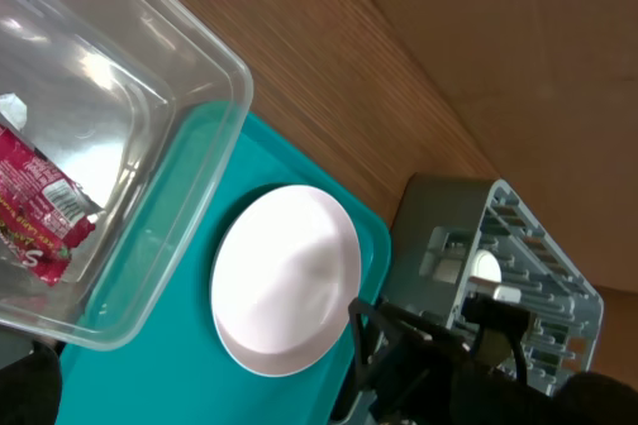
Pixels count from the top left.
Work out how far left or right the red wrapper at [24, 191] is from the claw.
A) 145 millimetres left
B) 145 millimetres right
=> A) 145 millimetres left
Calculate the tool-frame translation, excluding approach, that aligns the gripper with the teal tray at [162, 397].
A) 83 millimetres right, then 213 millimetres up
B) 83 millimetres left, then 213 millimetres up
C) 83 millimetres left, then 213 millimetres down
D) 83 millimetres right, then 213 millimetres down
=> C) 83 millimetres left, then 213 millimetres down
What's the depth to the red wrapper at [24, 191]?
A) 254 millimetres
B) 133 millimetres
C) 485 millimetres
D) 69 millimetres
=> A) 254 millimetres
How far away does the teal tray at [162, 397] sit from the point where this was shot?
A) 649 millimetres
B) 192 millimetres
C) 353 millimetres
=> C) 353 millimetres
